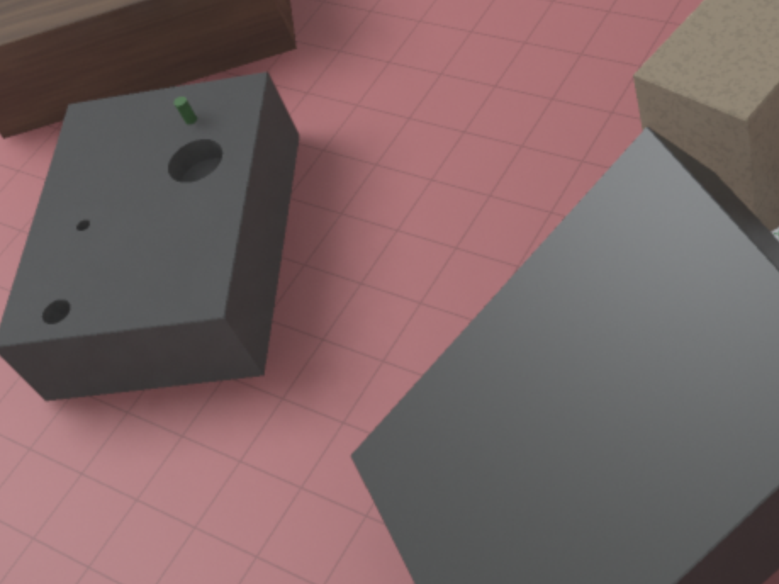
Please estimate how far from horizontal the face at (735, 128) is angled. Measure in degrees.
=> About 90°.
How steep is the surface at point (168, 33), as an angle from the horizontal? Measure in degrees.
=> About 90°.
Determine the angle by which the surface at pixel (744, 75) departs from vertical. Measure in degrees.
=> About 90°.
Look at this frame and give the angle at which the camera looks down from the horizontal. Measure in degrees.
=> About 49°.
